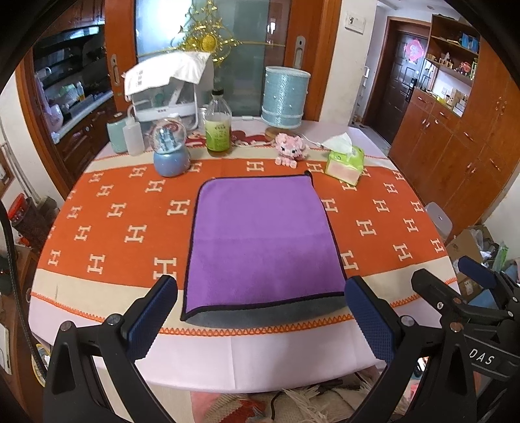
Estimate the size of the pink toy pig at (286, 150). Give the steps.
True span ≈ 8.0 cm
Edges: (276, 150), (305, 150)
Span in pixels = 305 − 276 = 29 px
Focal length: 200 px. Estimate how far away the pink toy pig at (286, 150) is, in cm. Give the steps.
Distance = focal length × true span ÷ span in pixels = 200 × 8.0 ÷ 29 = 55.2 cm
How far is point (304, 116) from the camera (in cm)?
78.2
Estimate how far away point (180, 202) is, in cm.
43.0
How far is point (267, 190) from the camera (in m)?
0.464
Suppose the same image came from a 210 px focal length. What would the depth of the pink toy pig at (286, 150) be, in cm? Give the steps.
Distance = focal length × true span ÷ span in pixels = 210 × 8.0 ÷ 29 = 57.9 cm
